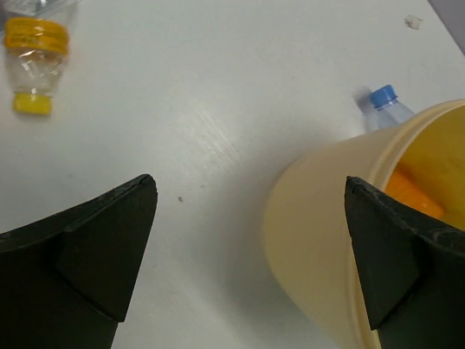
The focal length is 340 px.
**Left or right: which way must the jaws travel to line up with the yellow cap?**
Left, I think.

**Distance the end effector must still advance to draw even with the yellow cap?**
About 16 cm.

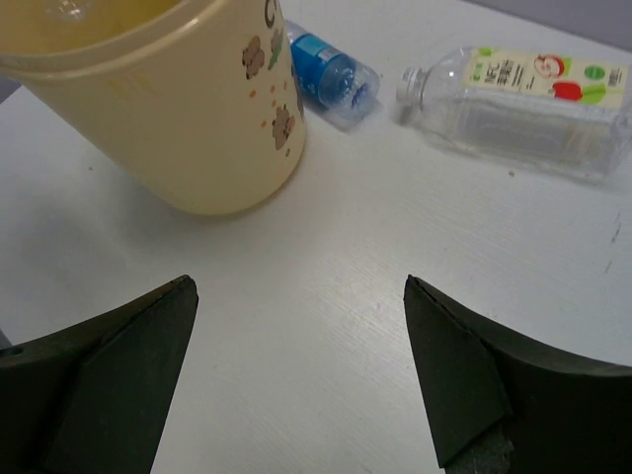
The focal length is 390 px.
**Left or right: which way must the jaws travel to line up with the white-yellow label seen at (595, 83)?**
Right, I think.

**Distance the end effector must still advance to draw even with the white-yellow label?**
About 25 cm.

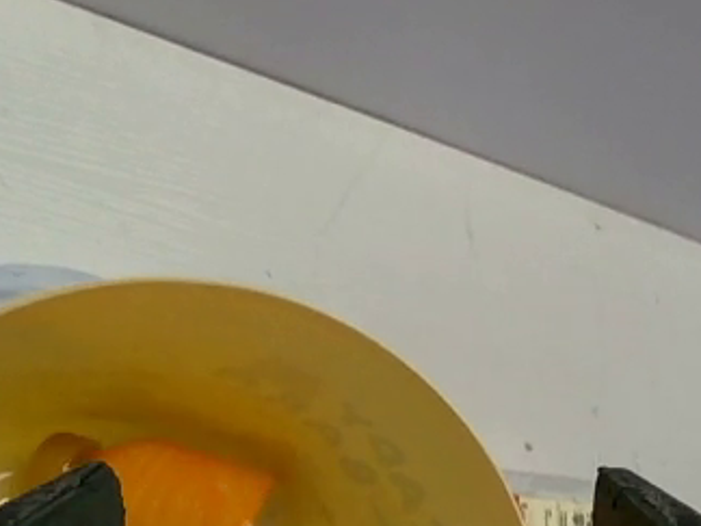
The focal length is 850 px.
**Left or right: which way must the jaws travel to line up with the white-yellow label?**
Right, I think.

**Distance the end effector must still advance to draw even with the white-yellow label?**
About 18 cm.

